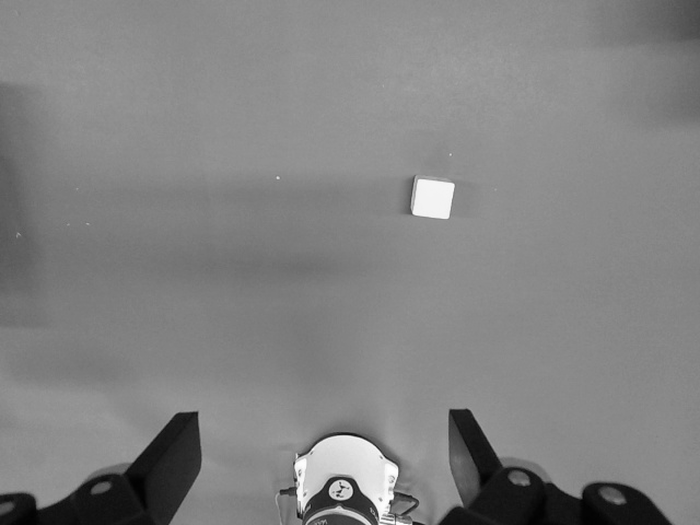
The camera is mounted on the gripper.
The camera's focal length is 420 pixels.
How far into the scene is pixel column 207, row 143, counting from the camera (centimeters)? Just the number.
61.0
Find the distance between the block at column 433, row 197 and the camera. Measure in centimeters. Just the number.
56.5
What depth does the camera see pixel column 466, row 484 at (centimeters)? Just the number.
13.1
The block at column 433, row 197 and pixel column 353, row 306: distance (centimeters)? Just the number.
22.1
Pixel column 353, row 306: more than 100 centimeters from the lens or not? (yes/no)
No.
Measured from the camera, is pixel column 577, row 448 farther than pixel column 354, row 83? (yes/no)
Yes.
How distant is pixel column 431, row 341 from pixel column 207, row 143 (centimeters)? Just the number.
45.8
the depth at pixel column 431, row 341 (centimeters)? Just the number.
68.8
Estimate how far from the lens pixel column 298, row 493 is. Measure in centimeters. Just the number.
71.1
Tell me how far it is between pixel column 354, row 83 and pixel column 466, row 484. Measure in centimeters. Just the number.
54.2
